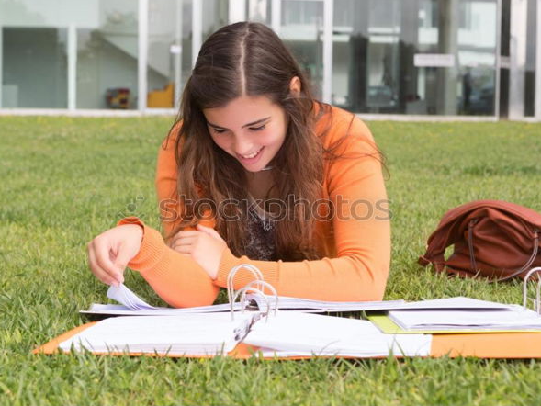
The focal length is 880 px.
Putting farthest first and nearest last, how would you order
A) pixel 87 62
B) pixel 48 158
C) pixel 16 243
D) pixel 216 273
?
pixel 87 62 > pixel 48 158 > pixel 16 243 > pixel 216 273

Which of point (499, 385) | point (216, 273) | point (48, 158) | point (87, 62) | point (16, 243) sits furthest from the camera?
point (87, 62)

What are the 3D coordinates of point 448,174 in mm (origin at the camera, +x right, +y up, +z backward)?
(1435, 226, -7114)

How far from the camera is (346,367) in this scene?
1866mm

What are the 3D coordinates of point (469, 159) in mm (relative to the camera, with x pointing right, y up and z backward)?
(1898, 415, -8413)

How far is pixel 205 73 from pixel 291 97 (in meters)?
0.27

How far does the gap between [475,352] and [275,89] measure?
3.34ft

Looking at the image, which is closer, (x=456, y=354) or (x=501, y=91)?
(x=456, y=354)

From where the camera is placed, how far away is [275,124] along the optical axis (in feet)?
8.39

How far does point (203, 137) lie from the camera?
274 cm

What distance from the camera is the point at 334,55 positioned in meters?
16.5

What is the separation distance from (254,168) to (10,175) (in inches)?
185

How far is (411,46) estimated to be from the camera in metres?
16.5

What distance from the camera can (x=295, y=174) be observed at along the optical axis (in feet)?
8.77

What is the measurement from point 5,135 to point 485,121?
8.12 m

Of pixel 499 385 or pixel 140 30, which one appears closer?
pixel 499 385

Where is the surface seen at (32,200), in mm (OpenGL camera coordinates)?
(-1461, 14, -5378)

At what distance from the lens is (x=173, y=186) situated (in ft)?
9.42

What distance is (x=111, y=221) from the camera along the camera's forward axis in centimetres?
453

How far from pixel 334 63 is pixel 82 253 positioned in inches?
526

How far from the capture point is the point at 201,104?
2.53 metres

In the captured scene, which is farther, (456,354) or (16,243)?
(16,243)

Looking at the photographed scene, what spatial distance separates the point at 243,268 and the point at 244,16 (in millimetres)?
14197
